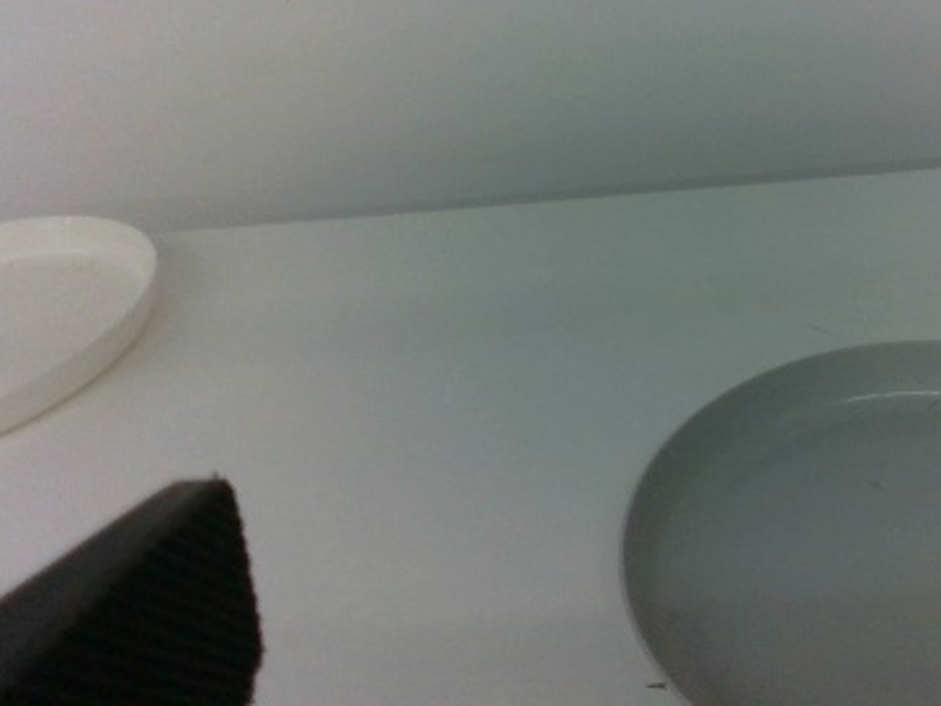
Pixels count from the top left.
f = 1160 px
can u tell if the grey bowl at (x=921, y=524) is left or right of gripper right
